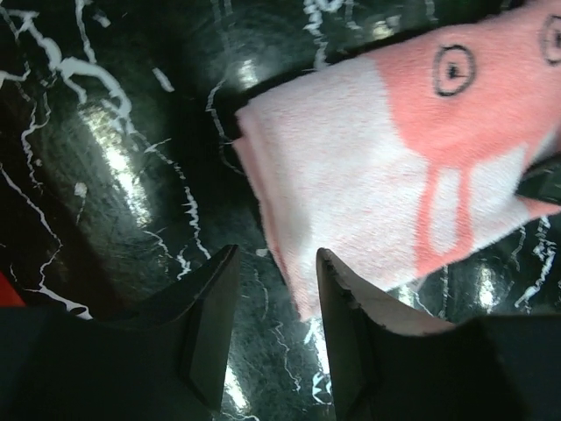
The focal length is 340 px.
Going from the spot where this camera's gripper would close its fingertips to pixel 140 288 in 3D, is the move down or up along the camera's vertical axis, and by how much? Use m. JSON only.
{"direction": "down", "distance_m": 0.019}

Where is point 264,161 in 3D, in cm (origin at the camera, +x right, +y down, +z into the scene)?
(-0.7, -2.0, 13.5)

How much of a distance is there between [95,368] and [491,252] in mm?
250

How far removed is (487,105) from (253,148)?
0.347 feet

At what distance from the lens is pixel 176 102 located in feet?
0.47

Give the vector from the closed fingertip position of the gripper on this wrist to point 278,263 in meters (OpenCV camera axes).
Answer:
(0.000, 0.008, 0.036)

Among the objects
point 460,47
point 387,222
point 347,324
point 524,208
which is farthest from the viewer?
point 524,208

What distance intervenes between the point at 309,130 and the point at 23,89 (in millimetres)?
109

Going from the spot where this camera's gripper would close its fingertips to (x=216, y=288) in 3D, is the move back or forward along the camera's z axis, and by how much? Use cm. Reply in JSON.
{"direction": "back", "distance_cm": 4.3}

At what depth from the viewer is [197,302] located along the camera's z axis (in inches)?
3.42

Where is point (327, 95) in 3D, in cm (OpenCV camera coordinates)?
(1.7, -4.5, 13.0)

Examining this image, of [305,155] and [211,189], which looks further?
[211,189]

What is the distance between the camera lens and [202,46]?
0.14m

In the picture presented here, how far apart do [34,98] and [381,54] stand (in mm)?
135

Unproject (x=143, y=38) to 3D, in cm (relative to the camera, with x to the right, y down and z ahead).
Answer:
(-5.3, -6.7, 13.0)

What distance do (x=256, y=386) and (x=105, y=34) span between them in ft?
0.70

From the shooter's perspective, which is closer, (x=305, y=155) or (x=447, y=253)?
(x=305, y=155)

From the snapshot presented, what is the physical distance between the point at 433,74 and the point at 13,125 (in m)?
0.17

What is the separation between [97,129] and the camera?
13.9 centimetres

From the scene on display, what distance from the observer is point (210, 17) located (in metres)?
0.13

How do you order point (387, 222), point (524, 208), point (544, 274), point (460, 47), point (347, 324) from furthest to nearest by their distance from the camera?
1. point (544, 274)
2. point (524, 208)
3. point (387, 222)
4. point (460, 47)
5. point (347, 324)

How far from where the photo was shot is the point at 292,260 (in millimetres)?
166

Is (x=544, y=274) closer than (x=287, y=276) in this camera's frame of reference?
No

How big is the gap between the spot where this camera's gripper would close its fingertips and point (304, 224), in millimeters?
20

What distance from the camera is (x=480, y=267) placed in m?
0.23

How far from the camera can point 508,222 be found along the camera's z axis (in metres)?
0.19

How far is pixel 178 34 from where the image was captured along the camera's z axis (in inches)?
5.20
